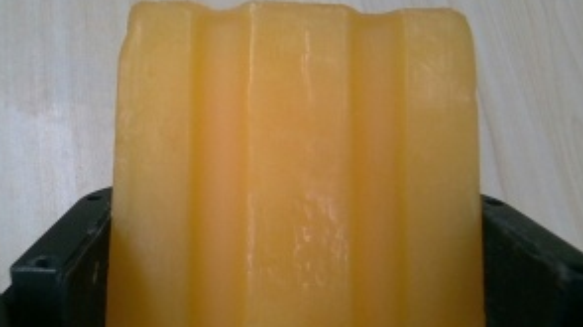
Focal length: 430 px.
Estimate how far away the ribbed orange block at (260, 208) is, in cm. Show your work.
Actual size ≈ 6.6 cm
Edge pixels: (114, 208), (480, 208)
Size in pixels = 480 - 114 = 366 px
Depth = focal length * actual size / size in pixels = 430 * 6.6 / 366 = 7.8 cm
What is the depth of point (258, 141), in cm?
7.6
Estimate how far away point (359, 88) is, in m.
0.079
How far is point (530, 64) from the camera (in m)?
0.247
